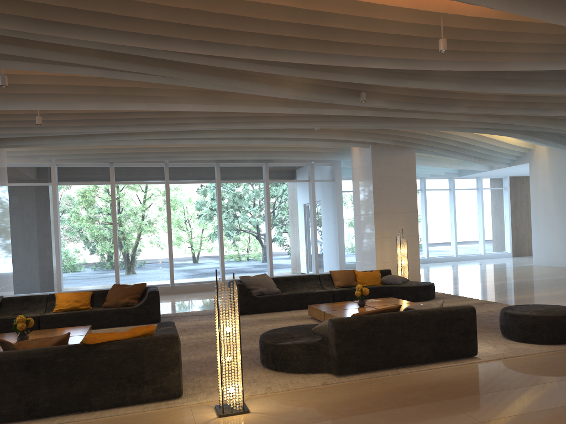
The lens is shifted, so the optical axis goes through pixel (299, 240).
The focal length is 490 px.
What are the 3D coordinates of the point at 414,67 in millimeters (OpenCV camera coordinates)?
(1469, -2229, 6302)

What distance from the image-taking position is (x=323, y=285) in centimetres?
1004

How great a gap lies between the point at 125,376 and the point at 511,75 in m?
6.81

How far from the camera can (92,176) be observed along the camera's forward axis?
12.8 meters

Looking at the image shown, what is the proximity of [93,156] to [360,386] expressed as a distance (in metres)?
10.2

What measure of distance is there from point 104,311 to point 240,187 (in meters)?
6.55

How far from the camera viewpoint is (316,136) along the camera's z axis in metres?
10.6

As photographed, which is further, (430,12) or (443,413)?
(430,12)

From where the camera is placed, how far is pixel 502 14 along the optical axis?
5.89m

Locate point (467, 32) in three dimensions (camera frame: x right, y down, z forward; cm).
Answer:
(206, -256, 604)

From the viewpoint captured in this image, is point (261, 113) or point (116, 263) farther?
point (116, 263)

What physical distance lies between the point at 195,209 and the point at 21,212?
427 centimetres

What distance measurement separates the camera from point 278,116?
30.2ft

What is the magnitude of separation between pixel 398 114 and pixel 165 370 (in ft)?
21.3

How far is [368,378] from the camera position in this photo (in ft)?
15.8

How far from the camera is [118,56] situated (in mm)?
5756

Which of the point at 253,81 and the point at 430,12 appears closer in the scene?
the point at 430,12

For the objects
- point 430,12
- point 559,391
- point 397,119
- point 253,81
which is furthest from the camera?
point 397,119

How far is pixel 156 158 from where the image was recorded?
498 inches

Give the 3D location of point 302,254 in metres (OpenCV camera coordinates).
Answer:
(0.08, 0.41, 14.50)

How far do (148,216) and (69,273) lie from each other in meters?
2.44

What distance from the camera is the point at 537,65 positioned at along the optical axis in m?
6.57

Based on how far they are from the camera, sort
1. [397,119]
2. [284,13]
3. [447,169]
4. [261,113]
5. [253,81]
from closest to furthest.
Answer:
[284,13]
[253,81]
[261,113]
[397,119]
[447,169]
